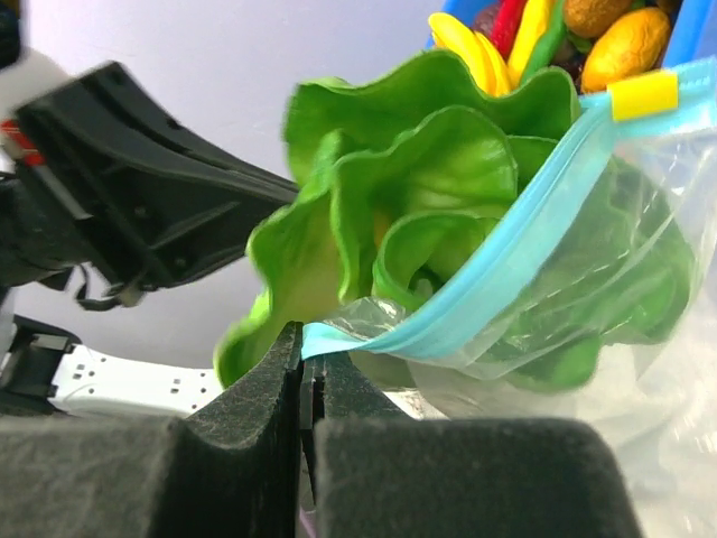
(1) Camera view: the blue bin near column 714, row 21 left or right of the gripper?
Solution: Right.
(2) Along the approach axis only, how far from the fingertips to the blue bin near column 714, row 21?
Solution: 24.6 cm.
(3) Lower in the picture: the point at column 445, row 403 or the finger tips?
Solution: The point at column 445, row 403.
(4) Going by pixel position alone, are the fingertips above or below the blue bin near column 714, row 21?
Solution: Below.
